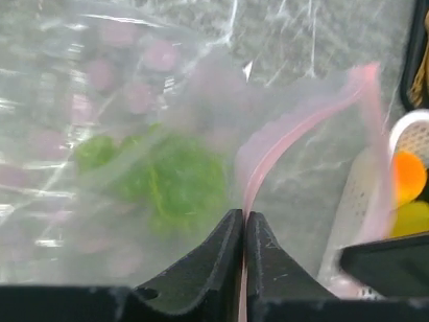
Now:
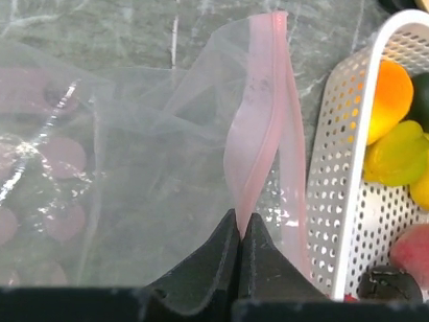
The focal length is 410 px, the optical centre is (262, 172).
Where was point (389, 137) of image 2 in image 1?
[402, 211]
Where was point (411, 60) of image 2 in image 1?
[427, 154]
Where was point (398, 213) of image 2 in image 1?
hidden
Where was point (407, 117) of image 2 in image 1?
[420, 198]
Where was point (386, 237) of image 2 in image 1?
hidden
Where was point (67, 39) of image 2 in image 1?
[166, 94]
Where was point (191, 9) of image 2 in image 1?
[255, 89]
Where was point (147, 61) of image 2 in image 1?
[218, 119]
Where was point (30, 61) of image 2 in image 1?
[139, 104]
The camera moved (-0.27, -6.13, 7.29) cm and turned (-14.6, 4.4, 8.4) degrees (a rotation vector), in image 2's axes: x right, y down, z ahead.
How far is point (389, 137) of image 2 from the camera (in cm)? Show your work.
Same point in image 1: (402, 211)
Lens distortion: small
With the camera's turn undone = (402, 211) rotated by (14.6, -4.4, -8.4) degrees = (366, 88)
Parallax in y = 88 - 137 = -49 px
Pixels from centre = 88 - 172 = -84 px
Depth = (focal length * move down - pixels from centre * move ahead) / parallax = (410 * (-6.13) - (-84) * 7.29) / (-49) = (-2513.3 - (-612.36)) / (-49) = -1900.94 / (-49) = 38.8 cm
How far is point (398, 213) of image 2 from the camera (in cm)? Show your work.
Same point in image 1: hidden, so can't triangulate
Depth ≈ 46.5 cm
